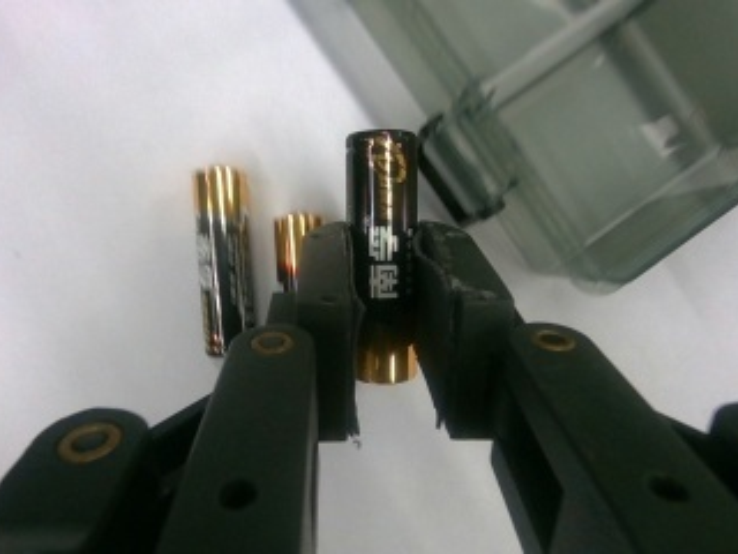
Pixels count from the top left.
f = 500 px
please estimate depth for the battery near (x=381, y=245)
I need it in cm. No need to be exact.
Approx. 10 cm.
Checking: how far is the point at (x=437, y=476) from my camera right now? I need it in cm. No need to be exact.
Approx. 14 cm.
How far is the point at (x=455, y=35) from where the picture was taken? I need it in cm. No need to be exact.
Approx. 14 cm.
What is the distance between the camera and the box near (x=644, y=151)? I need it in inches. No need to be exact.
Approx. 6 in.
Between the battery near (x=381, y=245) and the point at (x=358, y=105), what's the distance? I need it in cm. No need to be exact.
Approx. 5 cm.
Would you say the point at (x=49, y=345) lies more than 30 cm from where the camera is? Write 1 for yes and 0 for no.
0
